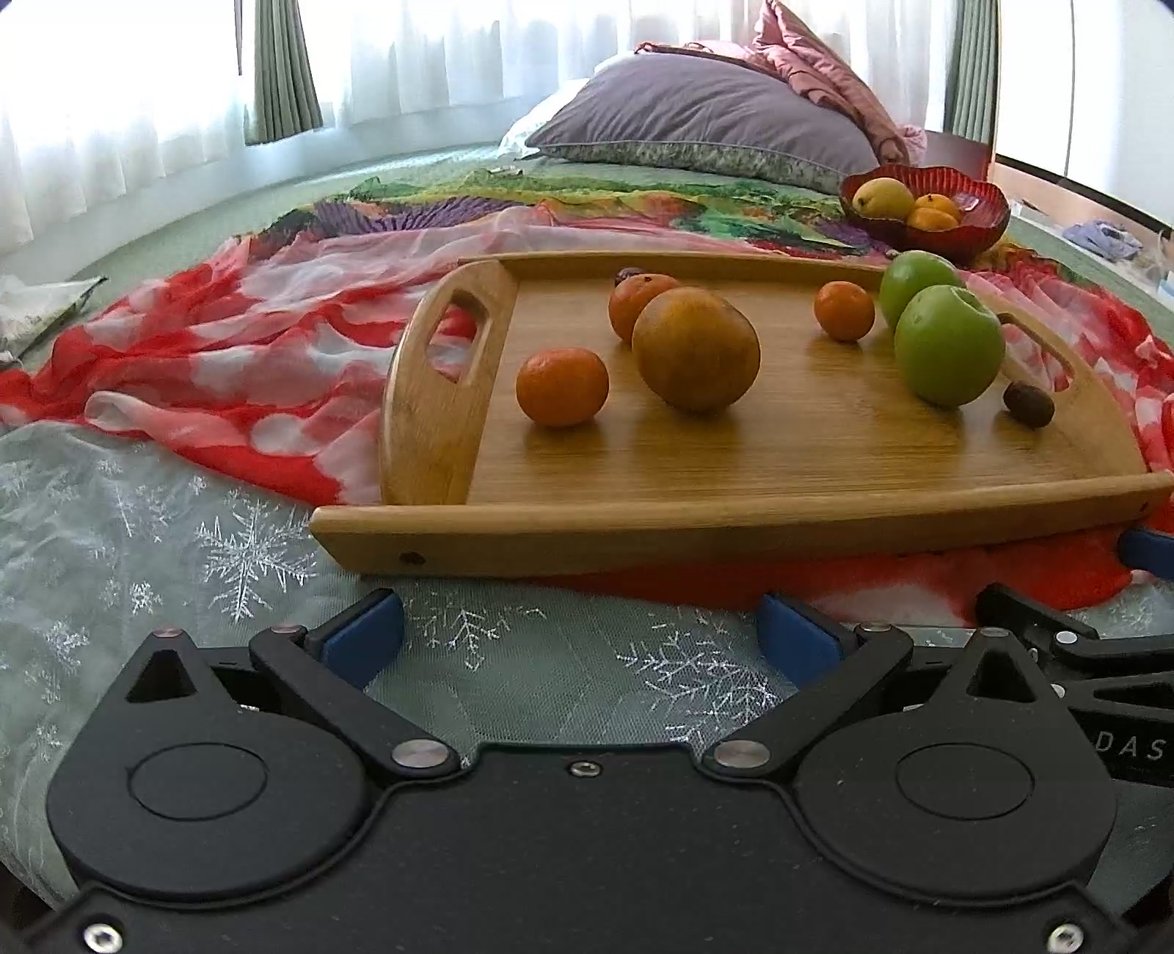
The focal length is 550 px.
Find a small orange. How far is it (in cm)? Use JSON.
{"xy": [560, 385], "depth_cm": 19.6}
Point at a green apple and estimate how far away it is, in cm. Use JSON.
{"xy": [947, 343], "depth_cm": 19.9}
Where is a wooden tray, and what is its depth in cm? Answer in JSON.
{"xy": [829, 459], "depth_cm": 19.5}
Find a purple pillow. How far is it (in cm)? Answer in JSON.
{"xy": [670, 111], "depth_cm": 82.7}
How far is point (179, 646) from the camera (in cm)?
7.3
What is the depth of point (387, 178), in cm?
95.0
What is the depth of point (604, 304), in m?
0.31
